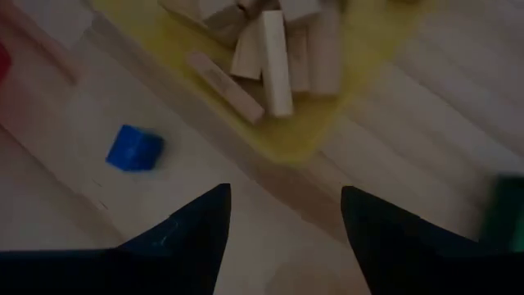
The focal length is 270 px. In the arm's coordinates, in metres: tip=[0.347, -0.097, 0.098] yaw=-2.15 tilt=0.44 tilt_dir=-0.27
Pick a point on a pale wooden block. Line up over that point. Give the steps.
Pale wooden block: at (324, 38)
Spot straight below the gripper: (296, 180)
Gap right in the picture ≈ 0.022 m
Gap up in the picture ≈ 0.107 m
Picture right, in the arm's axes = (cos(yaw), sin(yaw)) = (cos(-2.15), sin(-2.15)) = (-0.547, -0.837)
Picture up, in the arm's axes = (-sin(yaw), cos(yaw)) = (0.837, -0.547)
Move = gap right × picture right + gap up × picture up = 0.022 × (-0.547, -0.837) + 0.107 × (0.837, -0.547) = (0.078, -0.077) m
New position = tip + move = (0.347, -0.097) + (0.078, -0.077) = (0.425, -0.174) m
Distance to move = √(0.078² + (-0.077)²) = 0.110 m
Lined up to begin with (within 0.02 m)? 0.110 ≥ 0.02, so no
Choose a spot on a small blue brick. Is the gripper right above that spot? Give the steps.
Small blue brick: at (135, 152)
Spot straight below the gripper: (296, 180)
Gap right in the picture ≈ -0.117 m
Gap up in the picture ≈ 0.022 m
Picture right, in the arm's axes = (cos(yaw), sin(yaw)) = (cos(-2.15), sin(-2.15)) = (-0.547, -0.837)
Picture up, in the arm's axes = (-sin(yaw), cos(yaw)) = (0.837, -0.547)
Move = gap right × picture right + gap up × picture up = -0.117 × (-0.547, -0.837) + 0.022 × (0.837, -0.547) = (0.082, 0.086) m
New position = tip + move = (0.347, -0.097) + (0.082, 0.086) = (0.429, -0.011) m
Distance to move = √(0.082² + 0.086²) = 0.119 m
Lined up (within 0.02 m)? 0.119 ≥ 0.02, so no
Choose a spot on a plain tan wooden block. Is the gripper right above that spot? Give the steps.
Plain tan wooden block: at (297, 36)
Spot straight below the gripper: (296, 180)
Gap right in the picture ≈ 0.002 m
Gap up in the picture ≈ 0.104 m
Picture right, in the arm's axes = (cos(yaw), sin(yaw)) = (cos(-2.15), sin(-2.15)) = (-0.547, -0.837)
Picture up, in the arm's axes = (-sin(yaw), cos(yaw)) = (0.837, -0.547)
Move = gap right × picture right + gap up × picture up = 0.002 × (-0.547, -0.837) + 0.104 × (0.837, -0.547) = (0.086, -0.059) m
New position = tip + move = (0.347, -0.097) + (0.086, -0.059) = (0.433, -0.156) m
Distance to move = √(0.086² + (-0.059)²) = 0.104 m
Lined up (within 0.02 m)? 0.104 ≥ 0.02, so no
